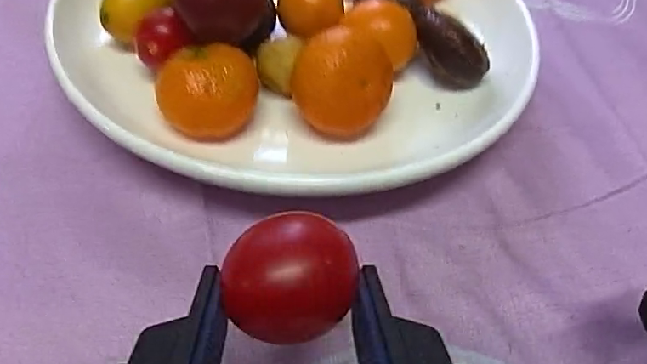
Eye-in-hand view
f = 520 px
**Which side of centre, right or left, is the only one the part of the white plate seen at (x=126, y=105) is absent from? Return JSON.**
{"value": "right"}

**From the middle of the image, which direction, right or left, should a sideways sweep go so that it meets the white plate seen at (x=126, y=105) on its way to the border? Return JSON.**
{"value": "left"}

